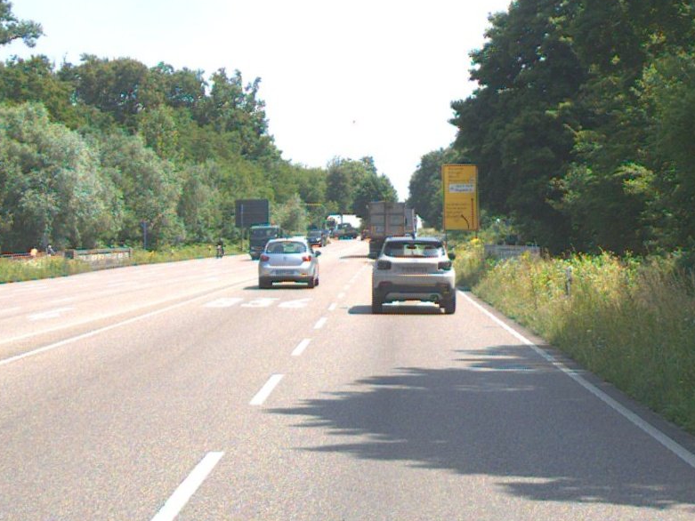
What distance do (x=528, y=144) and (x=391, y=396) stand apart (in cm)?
6420

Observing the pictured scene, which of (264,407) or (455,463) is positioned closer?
(455,463)

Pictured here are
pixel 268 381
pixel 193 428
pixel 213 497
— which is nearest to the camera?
pixel 213 497

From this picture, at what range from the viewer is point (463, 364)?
60.6 feet

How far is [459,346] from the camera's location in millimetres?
21417

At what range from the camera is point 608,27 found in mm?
50703

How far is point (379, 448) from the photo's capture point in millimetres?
10863

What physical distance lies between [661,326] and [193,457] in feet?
22.2

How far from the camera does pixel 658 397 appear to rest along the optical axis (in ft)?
42.7

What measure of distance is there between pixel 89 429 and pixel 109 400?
7.06ft

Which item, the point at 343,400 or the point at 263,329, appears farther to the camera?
the point at 263,329

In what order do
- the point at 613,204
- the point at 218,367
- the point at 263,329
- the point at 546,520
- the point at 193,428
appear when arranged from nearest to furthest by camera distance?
the point at 546,520 < the point at 193,428 < the point at 218,367 < the point at 263,329 < the point at 613,204

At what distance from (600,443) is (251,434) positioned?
283cm

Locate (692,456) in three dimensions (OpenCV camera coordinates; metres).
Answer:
(2.51, 1.36, 10.36)

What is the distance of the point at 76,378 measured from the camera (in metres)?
16.6

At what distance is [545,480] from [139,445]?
343 cm

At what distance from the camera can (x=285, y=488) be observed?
9.15 meters

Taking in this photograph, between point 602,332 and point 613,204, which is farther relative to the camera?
point 613,204

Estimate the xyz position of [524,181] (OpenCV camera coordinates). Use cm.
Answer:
(976, -415, 7884)

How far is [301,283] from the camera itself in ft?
137

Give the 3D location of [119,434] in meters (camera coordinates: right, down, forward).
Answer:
(-1.83, 1.34, 11.75)

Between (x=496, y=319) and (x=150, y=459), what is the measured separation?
62.2ft

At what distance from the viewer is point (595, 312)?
20.4 m
